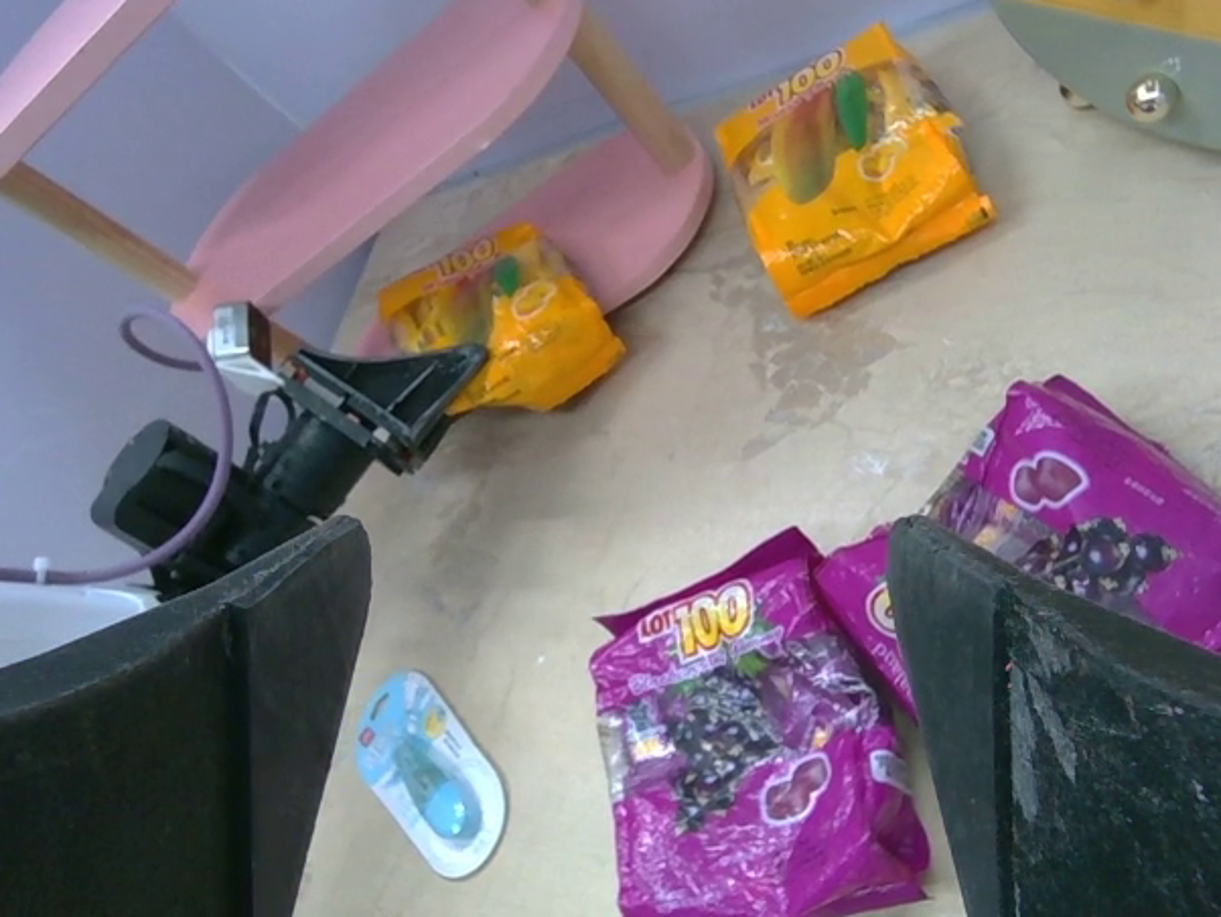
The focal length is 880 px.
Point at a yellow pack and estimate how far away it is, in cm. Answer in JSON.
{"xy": [856, 191], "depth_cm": 51.8}
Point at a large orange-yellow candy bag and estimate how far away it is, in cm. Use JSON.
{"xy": [497, 297], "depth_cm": 61.5}
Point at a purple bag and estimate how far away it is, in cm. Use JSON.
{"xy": [767, 820], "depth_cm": 38.7}
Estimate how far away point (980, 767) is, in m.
0.110
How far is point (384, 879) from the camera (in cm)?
56.0
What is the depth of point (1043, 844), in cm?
9.4
